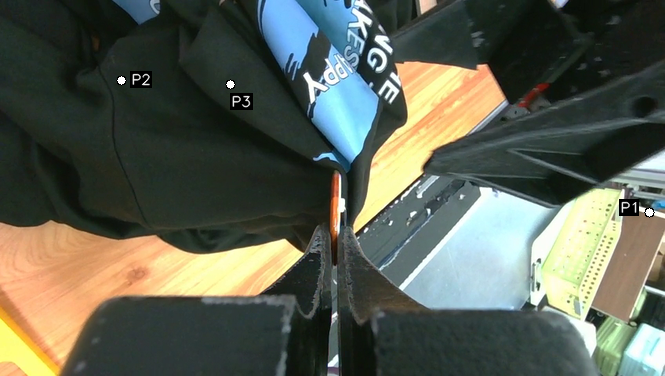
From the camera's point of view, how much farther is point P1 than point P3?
117.9 in

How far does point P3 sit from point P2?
2.7 in

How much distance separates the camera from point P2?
6.8 in

